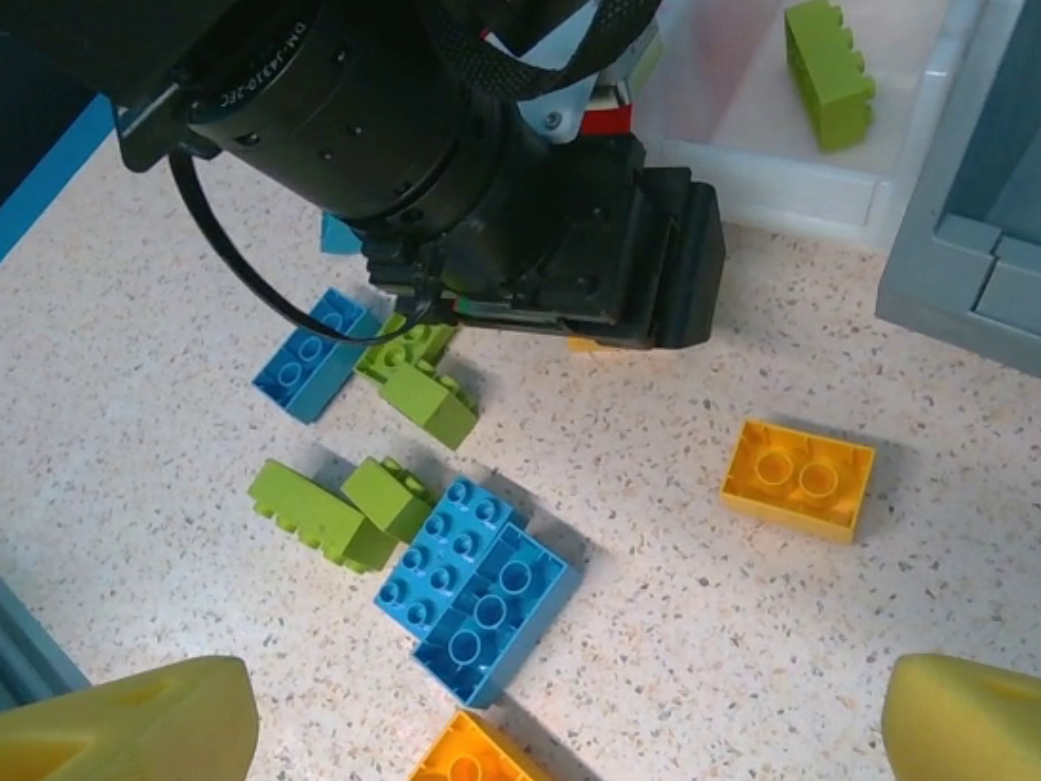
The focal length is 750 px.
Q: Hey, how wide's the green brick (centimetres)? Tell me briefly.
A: roughly 3.1cm
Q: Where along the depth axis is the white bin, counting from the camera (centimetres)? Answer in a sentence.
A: Its depth is about 29.5cm.
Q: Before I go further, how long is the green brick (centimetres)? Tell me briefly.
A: Approximately 7.0cm.
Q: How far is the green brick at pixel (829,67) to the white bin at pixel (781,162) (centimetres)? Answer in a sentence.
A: It's about 6.5cm.
